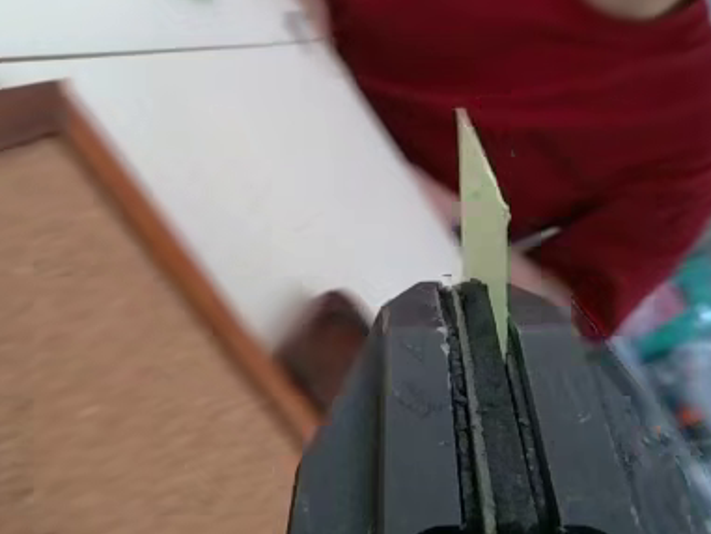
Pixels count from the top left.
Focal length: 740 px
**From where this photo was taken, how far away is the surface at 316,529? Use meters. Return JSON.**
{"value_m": 0.061}

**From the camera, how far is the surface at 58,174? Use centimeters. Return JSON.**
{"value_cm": 23.5}

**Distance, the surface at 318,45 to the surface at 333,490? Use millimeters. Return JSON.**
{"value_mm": 611}

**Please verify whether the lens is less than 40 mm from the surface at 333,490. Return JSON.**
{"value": false}

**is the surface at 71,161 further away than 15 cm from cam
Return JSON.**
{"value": true}

